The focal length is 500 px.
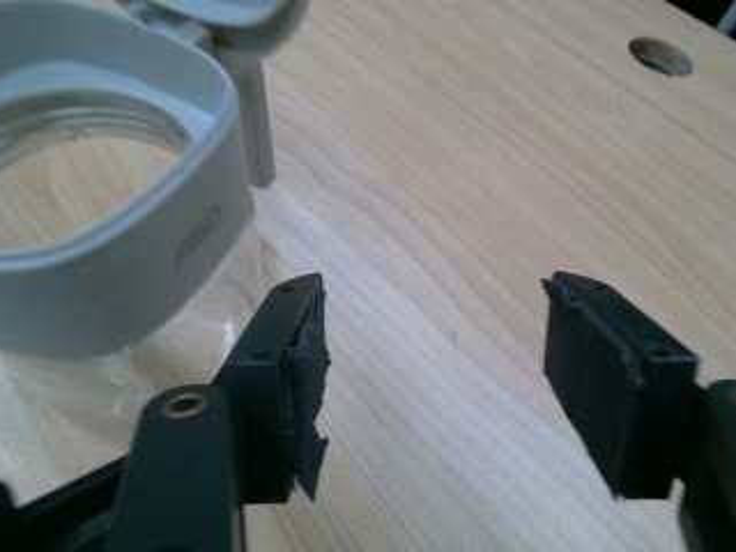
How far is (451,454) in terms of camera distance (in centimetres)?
18.0

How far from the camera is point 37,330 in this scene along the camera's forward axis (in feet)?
0.339

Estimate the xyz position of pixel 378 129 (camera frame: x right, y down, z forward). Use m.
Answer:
(0.006, -0.080, 0.274)

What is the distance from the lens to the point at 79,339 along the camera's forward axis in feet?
0.353

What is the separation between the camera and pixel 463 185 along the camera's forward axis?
258 millimetres

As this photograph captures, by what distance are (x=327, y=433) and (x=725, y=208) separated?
0.254 meters

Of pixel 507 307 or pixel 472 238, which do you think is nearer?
pixel 507 307

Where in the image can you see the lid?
[224,14]

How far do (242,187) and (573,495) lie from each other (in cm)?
15.4

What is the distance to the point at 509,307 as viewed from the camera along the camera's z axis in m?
0.218

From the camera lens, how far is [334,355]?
7.74 inches

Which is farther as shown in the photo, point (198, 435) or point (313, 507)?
point (313, 507)

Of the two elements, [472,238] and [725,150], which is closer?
[472,238]

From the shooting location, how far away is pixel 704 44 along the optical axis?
0.374 metres

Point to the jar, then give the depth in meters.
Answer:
(58, 270), 0.092 meters

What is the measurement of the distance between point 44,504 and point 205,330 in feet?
0.448

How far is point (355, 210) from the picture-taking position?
0.786ft

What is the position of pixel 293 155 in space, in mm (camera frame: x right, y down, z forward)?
(-37, -61, 255)

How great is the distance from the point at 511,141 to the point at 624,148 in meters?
0.072
